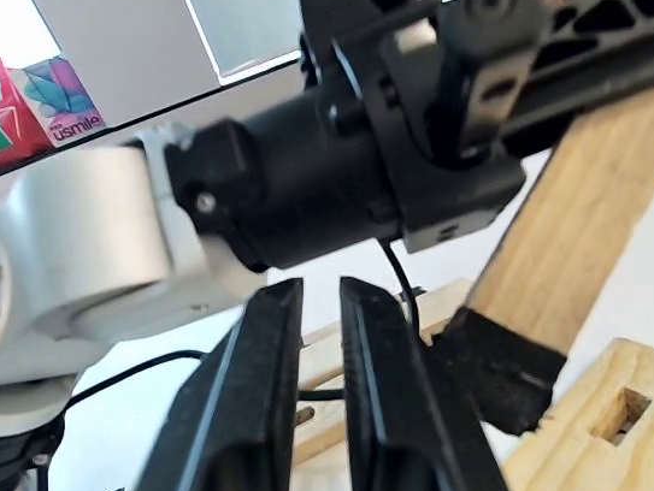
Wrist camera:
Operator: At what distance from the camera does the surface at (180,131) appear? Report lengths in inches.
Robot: Roughly 4.7in from the viewpoint.
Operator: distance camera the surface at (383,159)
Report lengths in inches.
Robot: Maybe 4.2in.
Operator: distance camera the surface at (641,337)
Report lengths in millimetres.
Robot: That's 236mm.
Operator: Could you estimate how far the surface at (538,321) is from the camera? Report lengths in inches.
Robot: The surface at (538,321) sits about 3.8in away.
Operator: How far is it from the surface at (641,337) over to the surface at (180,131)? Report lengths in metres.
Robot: I'd say 0.289m.
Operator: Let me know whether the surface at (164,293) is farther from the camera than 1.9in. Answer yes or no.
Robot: Yes
